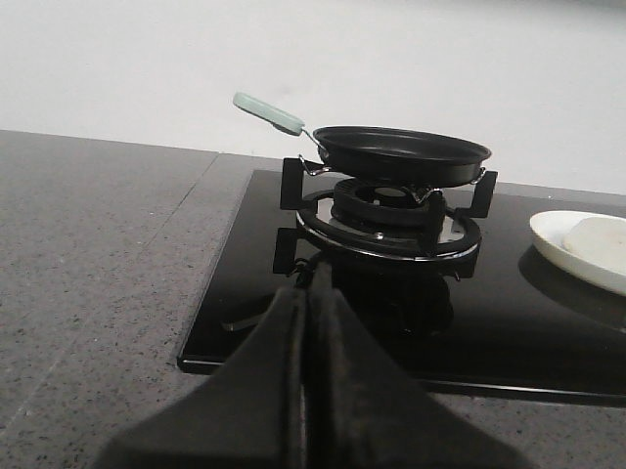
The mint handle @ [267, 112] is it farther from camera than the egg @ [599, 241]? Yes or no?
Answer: No
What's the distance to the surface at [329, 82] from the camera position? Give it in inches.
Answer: 27.5 in
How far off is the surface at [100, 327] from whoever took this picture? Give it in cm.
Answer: 27.3 cm
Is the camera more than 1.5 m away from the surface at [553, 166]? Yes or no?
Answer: No
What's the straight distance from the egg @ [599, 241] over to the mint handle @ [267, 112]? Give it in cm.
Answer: 35.1 cm
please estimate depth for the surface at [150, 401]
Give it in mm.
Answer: 224 mm
